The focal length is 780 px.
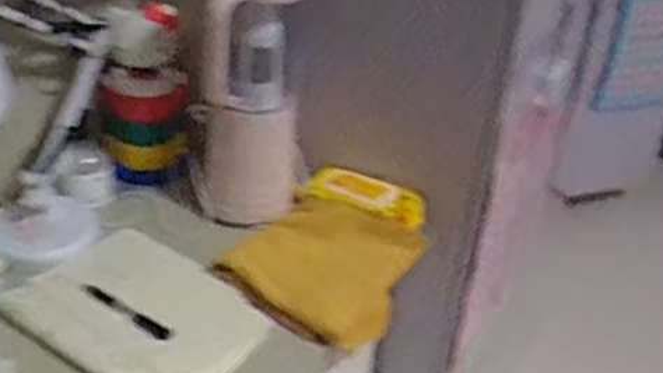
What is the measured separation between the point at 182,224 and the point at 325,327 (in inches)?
11.58

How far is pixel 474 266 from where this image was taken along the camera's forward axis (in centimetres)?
122.9

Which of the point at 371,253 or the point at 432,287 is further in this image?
the point at 432,287

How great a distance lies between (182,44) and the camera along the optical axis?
3.661 feet

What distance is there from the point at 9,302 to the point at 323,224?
0.413 metres

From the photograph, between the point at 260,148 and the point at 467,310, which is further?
the point at 467,310

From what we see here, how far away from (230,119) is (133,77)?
0.186m

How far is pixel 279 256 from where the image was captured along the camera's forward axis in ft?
3.274

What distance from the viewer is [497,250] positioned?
1.218 metres

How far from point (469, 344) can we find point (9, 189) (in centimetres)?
77.9

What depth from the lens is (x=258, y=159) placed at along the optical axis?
1.055 m

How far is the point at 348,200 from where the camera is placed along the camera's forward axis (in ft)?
3.564

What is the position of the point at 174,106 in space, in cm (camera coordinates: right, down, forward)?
(-23.1, -11.7, 113.4)

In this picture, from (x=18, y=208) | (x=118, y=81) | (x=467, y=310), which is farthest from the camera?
(x=467, y=310)

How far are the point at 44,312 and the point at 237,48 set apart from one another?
0.389m

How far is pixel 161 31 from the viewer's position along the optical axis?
1.110m

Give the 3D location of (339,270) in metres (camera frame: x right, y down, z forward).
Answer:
(0.010, 0.108, 1.007)

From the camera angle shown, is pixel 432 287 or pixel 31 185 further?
pixel 432 287

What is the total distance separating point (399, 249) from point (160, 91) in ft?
1.350

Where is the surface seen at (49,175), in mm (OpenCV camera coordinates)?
(-378, -15, 1035)

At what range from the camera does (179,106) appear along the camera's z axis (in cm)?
113.7

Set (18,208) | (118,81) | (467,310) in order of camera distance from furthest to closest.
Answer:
(467,310)
(118,81)
(18,208)

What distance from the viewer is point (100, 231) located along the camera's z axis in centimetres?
102.7
